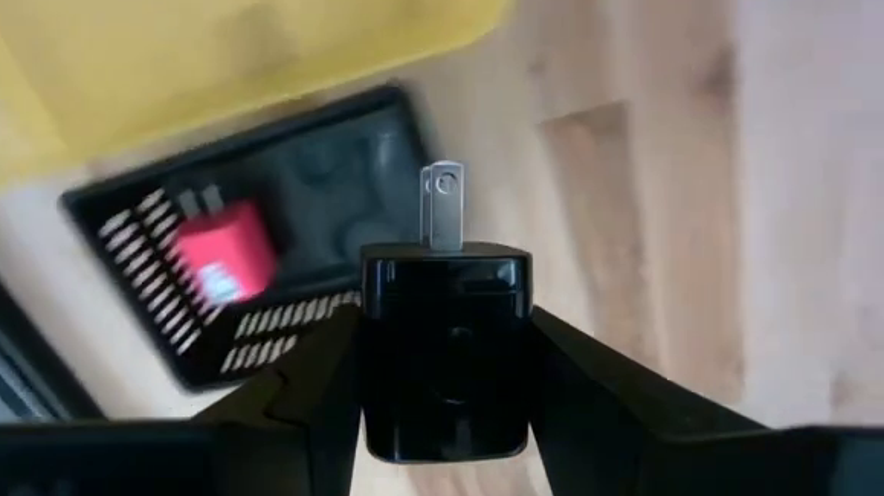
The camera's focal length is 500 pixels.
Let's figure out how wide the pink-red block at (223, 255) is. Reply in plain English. The estimated width of the pink-red block at (223, 255) is 40 mm.
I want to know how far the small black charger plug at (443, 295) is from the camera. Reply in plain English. From where the picture was taken, the small black charger plug at (443, 295) is about 88 mm away.
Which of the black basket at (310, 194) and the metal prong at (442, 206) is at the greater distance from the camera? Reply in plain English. Looking at the black basket at (310, 194) and the metal prong at (442, 206), the one further back is the black basket.
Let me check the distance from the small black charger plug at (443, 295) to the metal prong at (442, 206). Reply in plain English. A string stretched from the small black charger plug at (443, 295) to the metal prong at (442, 206) would measure 18 mm.
